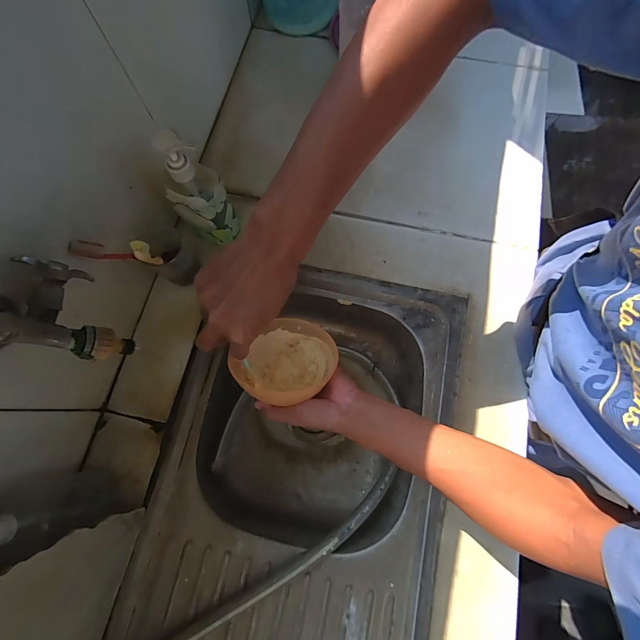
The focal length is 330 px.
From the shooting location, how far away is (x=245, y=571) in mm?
429

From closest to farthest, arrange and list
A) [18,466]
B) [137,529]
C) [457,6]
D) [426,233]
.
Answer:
[457,6], [18,466], [137,529], [426,233]

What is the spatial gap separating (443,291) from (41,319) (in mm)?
511

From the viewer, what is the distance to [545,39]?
0.716ft

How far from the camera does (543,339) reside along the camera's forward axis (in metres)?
0.38

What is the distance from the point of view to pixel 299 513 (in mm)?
522

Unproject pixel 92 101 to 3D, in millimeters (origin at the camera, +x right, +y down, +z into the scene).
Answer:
(-280, -269, 406)

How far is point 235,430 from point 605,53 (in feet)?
2.03

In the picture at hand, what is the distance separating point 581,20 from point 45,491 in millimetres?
644

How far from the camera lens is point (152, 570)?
1.427 feet

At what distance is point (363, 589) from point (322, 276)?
17.31 inches

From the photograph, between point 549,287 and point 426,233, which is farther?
point 426,233

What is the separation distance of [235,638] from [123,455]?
0.28 meters

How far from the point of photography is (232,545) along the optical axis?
44.2cm

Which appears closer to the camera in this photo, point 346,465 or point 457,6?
point 457,6

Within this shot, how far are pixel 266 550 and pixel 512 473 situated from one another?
0.33 m

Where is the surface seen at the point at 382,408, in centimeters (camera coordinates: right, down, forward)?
(7.1, 10.0, 37.3)

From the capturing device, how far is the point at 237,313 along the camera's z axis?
28.4 centimetres

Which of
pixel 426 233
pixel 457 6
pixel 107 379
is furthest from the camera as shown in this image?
pixel 426 233

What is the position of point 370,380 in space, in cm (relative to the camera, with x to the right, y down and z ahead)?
(9.3, 11.2, 60.6)

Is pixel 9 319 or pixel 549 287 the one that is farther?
pixel 549 287

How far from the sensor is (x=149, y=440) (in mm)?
475

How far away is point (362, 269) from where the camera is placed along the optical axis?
54.2 centimetres
